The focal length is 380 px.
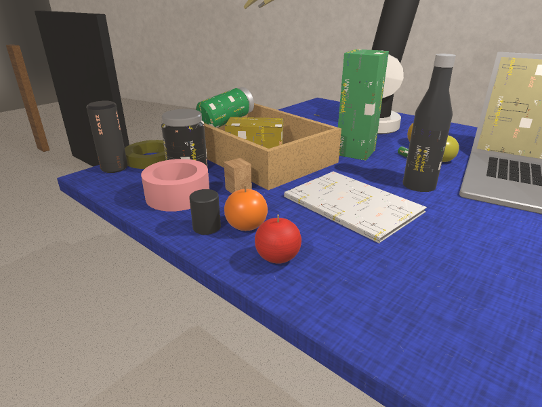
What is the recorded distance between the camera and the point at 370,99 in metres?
0.771

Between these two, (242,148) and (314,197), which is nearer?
(314,197)

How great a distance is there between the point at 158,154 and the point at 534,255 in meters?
0.680

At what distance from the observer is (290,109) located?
1203 millimetres

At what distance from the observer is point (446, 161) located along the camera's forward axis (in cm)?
80.8

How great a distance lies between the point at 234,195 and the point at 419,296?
0.281 meters

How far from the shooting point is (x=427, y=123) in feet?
2.112

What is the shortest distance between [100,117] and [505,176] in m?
0.771

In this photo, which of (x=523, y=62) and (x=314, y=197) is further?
(x=523, y=62)

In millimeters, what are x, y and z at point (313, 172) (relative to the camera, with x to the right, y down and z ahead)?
(86, -62, 776)

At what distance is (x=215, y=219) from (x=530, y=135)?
0.669m

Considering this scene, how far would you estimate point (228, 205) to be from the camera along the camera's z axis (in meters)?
0.560

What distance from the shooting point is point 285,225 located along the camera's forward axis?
49.2cm

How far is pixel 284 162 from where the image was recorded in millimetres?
708

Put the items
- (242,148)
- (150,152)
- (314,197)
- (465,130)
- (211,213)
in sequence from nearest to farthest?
(211,213) < (314,197) < (242,148) < (150,152) < (465,130)

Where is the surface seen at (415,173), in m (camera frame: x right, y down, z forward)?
(0.260, -0.053, 0.690)

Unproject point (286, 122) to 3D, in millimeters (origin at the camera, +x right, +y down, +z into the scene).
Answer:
(37, -187, 888)

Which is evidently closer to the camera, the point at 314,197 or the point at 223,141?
the point at 314,197

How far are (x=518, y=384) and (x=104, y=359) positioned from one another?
4.490 ft

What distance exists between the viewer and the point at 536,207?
2.059ft

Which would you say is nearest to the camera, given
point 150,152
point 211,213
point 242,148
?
point 211,213

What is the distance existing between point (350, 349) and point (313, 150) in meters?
0.442

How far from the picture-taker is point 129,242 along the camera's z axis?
79.61 inches
